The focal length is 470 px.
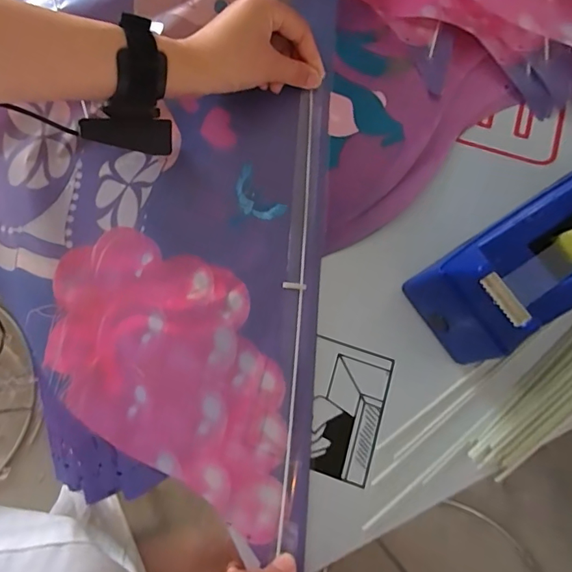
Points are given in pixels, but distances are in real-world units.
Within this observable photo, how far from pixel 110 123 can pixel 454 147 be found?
0.939 feet

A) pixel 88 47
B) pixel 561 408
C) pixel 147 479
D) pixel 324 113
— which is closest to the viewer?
pixel 88 47

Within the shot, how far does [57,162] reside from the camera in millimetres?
373

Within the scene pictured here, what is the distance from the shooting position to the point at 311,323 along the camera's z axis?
1.220 feet

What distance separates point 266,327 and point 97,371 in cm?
13.2

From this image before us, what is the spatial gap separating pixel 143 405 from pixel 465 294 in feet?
0.765

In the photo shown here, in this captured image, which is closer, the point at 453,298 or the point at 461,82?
the point at 453,298

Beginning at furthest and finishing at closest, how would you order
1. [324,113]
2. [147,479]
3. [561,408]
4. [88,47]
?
[324,113], [561,408], [147,479], [88,47]

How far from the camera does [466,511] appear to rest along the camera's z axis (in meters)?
0.826

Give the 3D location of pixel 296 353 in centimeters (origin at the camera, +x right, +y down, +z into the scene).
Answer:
(0.5, 4.9, 36.6)

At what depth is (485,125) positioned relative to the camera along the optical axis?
41.9 centimetres

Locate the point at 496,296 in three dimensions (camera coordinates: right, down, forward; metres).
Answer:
(0.117, 0.004, 0.287)

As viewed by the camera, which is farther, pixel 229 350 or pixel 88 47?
pixel 229 350

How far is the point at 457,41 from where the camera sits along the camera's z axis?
0.421 m

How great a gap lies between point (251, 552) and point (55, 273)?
0.246 meters

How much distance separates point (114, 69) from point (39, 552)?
0.347 meters

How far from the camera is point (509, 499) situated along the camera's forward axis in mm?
867

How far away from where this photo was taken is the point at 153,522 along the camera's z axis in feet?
1.299

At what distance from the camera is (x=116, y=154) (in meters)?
0.381

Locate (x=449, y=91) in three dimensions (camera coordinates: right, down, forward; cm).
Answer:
(13.9, -17.0, 41.7)

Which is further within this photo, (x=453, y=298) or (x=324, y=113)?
(x=324, y=113)

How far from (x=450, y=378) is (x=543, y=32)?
292 mm

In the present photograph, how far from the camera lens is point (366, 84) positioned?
0.417 metres
